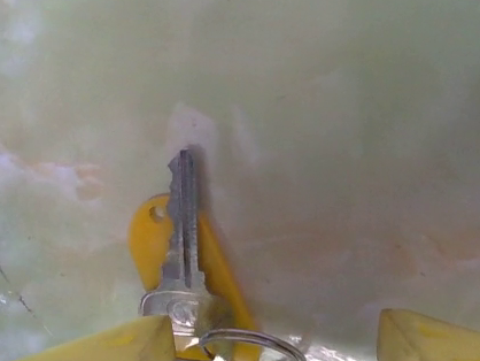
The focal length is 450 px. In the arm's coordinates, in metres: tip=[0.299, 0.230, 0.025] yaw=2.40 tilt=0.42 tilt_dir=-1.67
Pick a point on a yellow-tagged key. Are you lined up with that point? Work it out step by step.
Yellow-tagged key: pixel (182, 227)
Going straight down, the gripper lands at: (288, 308)
Offset right in the image ~ -0.025 m
Offset up in the image ~ 0.019 m
Image right, in the arm's axes = (cos(yaw), sin(yaw)) = (cos(2.40), sin(2.40)) = (-0.737, 0.675)
Image up, in the arm's axes = (-sin(yaw), cos(yaw)) = (-0.675, -0.737)
Move = offset right * image right + offset up * image up = -0.025 * (-0.737, 0.675) + 0.019 * (-0.675, -0.737) = (0.006, -0.031) m
New position = tip + move = (0.299, 0.230) + (0.006, -0.031) = (0.305, 0.199) m
Distance to move = sqrt(0.006**2 + (-0.031)**2) = 0.032 m
Lined up (within 0.02 m)? 0.032 >= 0.02, so no
